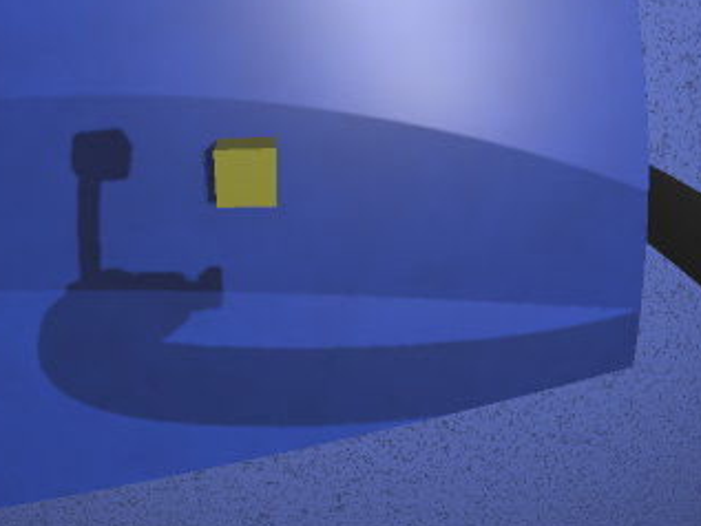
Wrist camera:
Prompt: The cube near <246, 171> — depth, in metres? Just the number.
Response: 0.337

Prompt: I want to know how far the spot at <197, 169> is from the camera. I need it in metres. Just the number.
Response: 0.370

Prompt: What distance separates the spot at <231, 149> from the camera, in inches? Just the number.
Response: 13.0

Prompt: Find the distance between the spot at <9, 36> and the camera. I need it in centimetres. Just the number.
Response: 30.4

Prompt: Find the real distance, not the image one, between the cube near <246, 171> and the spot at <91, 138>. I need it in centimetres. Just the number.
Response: 12.0

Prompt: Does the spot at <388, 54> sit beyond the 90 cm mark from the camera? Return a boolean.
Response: false

